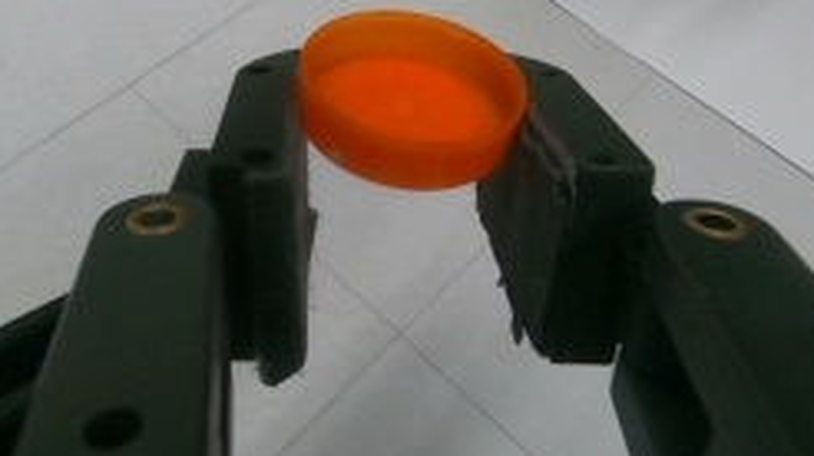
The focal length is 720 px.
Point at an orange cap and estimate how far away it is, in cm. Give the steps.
Pixel: (411, 97)
Edge pixels: (299, 100), (527, 100)
Span in pixels = 527 − 299 = 228 px
Physical span ≈ 3.2 cm
Depth = focal length × physical span / span in pixels = 720 × 3.2 / 228 = 10.1 cm
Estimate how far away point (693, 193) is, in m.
0.168
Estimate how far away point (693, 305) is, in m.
0.068
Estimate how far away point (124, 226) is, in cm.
7.7
